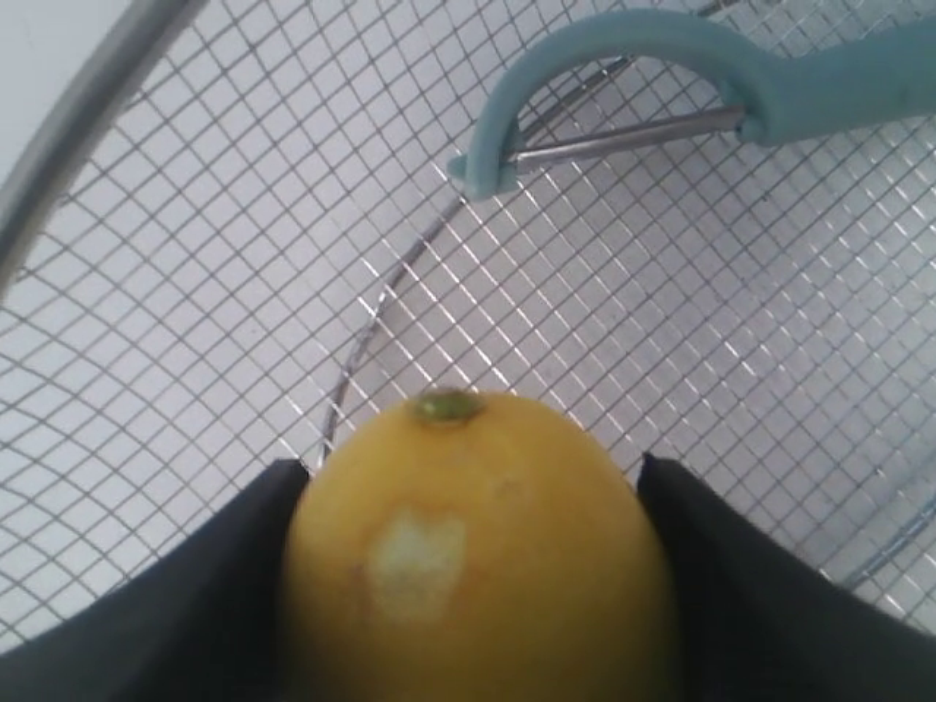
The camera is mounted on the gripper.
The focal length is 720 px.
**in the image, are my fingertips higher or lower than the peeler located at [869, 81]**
Lower.

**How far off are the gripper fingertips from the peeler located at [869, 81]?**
Approximately 12.5 centimetres.

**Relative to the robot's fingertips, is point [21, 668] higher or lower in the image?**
Lower.

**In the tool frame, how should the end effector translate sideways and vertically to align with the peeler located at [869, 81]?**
Right: 8.5 centimetres and up: 6.5 centimetres.

